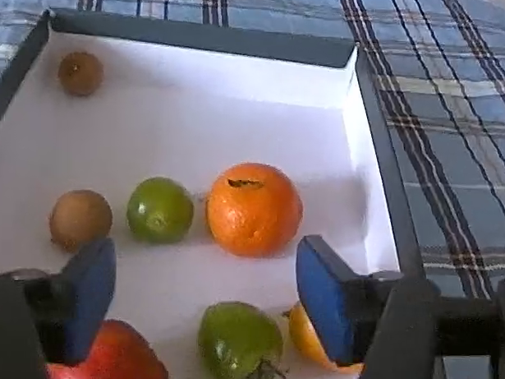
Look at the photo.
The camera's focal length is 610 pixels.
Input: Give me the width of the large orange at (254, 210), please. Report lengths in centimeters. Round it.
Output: 4 centimeters or so.
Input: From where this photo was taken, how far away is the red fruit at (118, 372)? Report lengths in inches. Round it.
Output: 6 inches from the camera.
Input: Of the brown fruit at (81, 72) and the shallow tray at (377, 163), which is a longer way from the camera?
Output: I think the brown fruit.
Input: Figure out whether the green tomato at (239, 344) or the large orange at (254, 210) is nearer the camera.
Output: The green tomato sits closer.
